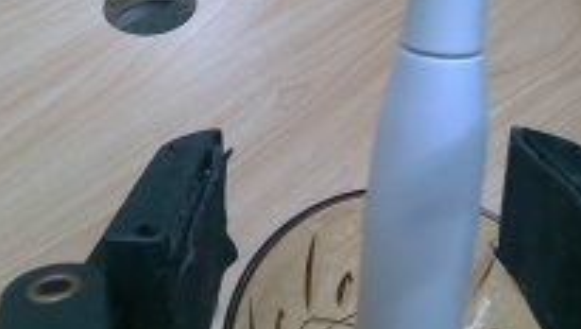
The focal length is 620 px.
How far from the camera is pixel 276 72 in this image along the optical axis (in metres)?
0.303

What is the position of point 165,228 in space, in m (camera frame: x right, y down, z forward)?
(-0.015, 0.007, 0.073)

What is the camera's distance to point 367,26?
1.063 feet

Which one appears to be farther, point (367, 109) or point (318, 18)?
point (318, 18)

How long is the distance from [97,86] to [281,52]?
9.1 cm

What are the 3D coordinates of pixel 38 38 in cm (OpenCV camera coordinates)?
(-12.8, -6.4, 31.2)

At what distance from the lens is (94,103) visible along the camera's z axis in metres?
0.287

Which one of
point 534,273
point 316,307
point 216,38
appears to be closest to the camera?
point 534,273

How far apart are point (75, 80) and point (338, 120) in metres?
0.128

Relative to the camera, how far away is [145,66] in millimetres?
303

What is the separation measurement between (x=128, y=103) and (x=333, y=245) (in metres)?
0.166

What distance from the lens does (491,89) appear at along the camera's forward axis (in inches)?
11.82

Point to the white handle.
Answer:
[429,199]

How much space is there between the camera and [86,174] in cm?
26.5

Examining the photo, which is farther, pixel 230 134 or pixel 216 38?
pixel 216 38

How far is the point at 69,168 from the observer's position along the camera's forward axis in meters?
0.266

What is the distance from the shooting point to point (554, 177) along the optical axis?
0.283 feet

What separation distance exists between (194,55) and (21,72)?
0.083 meters
